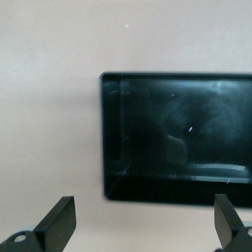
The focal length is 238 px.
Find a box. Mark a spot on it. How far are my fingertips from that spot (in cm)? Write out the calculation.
Where the fingertips would meet: at (144, 199), depth: about 16.4 cm
Box: at (194, 138), depth: about 50.8 cm
Forward = object depth - fingertip depth = 50.8 - 16.4 = 34.4 cm
Right of the fingertips: about 8.4 cm
Down from the fingertips: about -0.6 cm
Straight-line distance = sqrt(forward^2 + right^2 + down^2) = sqrt(34.4^2 + 8.4^2 + (-0.6)^2) = 35.4 cm
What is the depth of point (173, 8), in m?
0.473
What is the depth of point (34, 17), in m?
0.507
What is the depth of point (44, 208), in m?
0.573
